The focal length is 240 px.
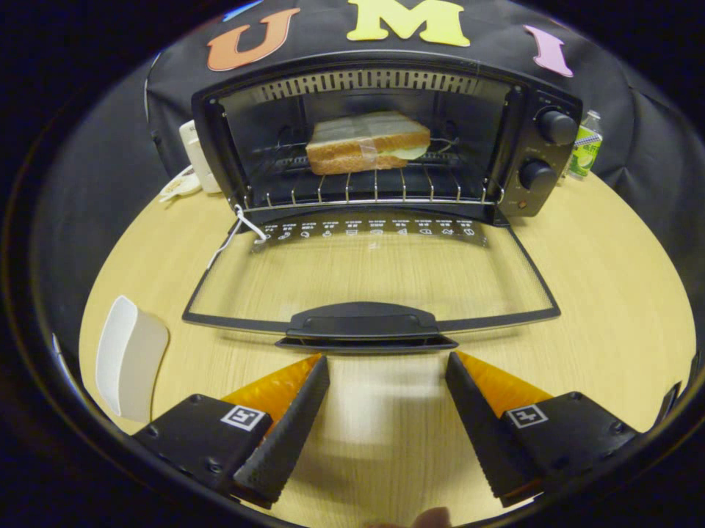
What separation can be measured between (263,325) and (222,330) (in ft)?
0.18

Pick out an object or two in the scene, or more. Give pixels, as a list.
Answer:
- toaster oven (381, 139)
- wire rack (366, 187)
- small bottle (585, 144)
- white cord (252, 226)
- door handle (364, 323)

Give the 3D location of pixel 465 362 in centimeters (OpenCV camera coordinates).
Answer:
(6.4, 6.7, 11.5)

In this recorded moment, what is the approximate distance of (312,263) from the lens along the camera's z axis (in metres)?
0.21

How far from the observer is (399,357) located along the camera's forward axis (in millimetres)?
142

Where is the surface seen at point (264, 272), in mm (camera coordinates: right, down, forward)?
(-82, 8, 207)

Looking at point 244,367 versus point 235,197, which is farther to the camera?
point 235,197

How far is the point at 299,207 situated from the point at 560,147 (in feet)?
0.85

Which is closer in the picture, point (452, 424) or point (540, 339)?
point (452, 424)

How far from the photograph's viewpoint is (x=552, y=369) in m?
0.11

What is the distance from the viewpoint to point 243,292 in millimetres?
190

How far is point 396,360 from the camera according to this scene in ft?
0.46

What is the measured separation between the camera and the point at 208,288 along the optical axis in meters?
0.20

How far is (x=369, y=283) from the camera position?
189 millimetres

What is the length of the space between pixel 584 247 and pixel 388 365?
28.7 centimetres

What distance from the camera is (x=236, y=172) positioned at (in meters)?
0.20

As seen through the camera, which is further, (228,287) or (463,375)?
(228,287)

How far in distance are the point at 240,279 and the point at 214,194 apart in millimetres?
271
